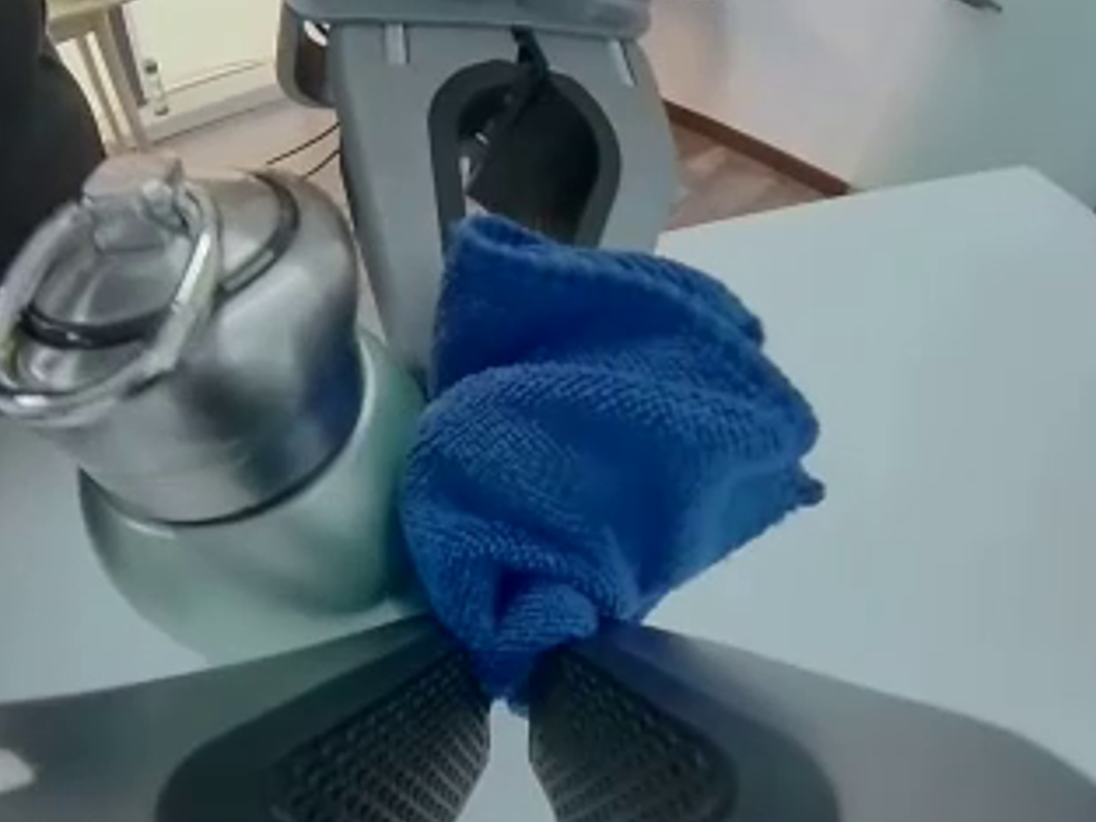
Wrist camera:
Range to the blue cloth at (611,428)?
95 millimeters

Do you know how wide the blue cloth at (611,428) is?
76 millimeters

